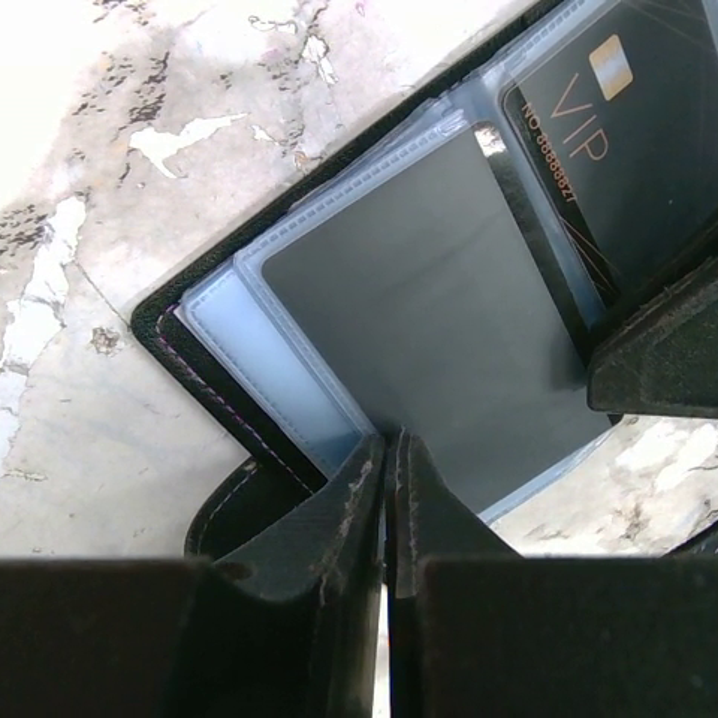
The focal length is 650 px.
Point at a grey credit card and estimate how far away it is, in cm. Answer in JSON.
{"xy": [410, 290], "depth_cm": 13.9}
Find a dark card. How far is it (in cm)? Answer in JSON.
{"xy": [621, 111], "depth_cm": 14.4}
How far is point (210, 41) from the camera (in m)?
0.12
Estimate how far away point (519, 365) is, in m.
0.15
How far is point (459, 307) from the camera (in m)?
0.14
